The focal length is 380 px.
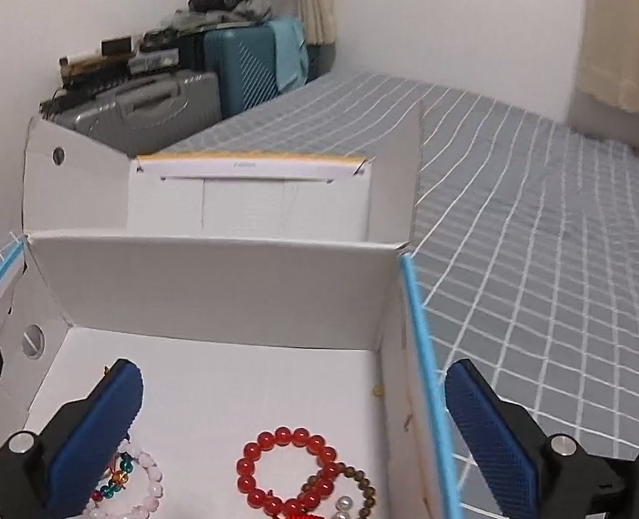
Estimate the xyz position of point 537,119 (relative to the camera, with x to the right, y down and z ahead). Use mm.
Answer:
(651, -412, 925)

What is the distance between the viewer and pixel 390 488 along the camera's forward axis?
0.765 ft

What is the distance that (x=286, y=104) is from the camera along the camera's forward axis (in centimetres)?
97.0

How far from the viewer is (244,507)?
8.68 inches

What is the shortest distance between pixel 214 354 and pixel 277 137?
0.607 meters

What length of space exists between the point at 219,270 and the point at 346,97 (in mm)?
893

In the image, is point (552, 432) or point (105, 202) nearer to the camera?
point (552, 432)

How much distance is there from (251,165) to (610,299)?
0.541 m

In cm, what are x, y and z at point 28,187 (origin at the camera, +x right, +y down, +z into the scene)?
(-26.6, -6.7, 26.5)

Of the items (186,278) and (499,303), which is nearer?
(186,278)

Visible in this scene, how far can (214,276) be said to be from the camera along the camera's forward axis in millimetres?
286

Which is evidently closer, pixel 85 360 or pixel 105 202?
pixel 85 360

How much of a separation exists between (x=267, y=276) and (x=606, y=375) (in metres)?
0.374

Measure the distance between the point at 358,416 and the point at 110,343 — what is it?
243 mm

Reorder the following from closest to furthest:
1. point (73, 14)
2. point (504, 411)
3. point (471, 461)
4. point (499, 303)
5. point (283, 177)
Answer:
point (504, 411), point (471, 461), point (499, 303), point (283, 177), point (73, 14)

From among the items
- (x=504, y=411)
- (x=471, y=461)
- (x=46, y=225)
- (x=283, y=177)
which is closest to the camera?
(x=504, y=411)

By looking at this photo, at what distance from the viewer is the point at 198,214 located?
1.590 ft

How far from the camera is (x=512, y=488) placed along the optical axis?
64 mm

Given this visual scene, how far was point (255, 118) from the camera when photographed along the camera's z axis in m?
0.886

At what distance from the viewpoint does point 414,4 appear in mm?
971

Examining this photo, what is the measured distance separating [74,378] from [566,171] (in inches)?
39.43

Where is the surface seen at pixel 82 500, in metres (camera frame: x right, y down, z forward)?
(-0.052, 0.054, 0.058)

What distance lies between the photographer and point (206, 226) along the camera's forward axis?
485 mm
